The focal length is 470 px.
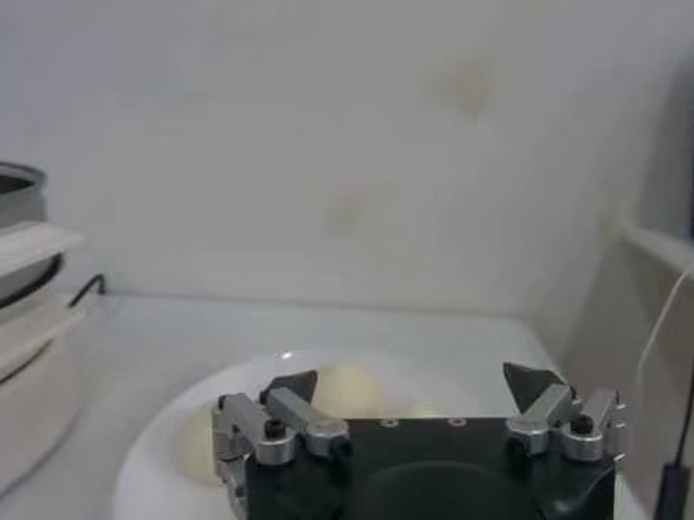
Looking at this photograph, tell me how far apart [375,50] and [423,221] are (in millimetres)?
235

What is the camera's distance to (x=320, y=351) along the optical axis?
540 millimetres

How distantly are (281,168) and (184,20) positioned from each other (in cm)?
21.2

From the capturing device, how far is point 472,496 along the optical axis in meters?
0.123

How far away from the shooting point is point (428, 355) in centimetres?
57.3

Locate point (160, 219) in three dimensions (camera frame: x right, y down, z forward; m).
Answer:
(-0.261, -0.056, 0.682)

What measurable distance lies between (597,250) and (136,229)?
67.2 centimetres

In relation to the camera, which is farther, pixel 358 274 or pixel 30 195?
pixel 358 274

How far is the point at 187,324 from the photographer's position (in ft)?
2.110

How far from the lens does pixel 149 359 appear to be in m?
0.556

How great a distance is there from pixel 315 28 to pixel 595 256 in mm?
507

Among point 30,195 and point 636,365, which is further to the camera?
point 636,365

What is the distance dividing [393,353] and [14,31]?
2.006ft

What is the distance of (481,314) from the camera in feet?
2.300

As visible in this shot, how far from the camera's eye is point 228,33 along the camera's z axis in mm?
601

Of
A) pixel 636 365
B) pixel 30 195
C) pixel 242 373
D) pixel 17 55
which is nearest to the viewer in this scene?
pixel 30 195

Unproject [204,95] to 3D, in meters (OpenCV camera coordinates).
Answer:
(-0.183, -0.213, 0.625)

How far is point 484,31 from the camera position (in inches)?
23.02

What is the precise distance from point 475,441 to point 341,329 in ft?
1.580

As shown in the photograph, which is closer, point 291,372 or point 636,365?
point 291,372

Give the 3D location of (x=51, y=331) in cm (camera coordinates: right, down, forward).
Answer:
(-21.7, 5.3, 36.2)

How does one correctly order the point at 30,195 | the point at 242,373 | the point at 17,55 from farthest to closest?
the point at 17,55 > the point at 242,373 > the point at 30,195

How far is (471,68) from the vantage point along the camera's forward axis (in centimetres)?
59.9
